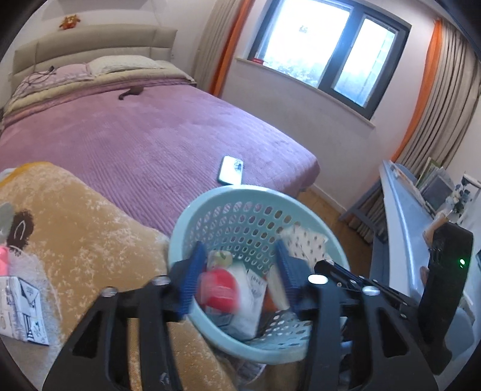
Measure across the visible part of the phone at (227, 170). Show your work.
Physical size ≈ 8.1 cm
Edges: (219, 169), (242, 172)
Apparent size = √((242 − 219)² + (172 − 169)²) = 23 px
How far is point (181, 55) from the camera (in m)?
1.751
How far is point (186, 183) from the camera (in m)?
0.510
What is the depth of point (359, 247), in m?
1.419
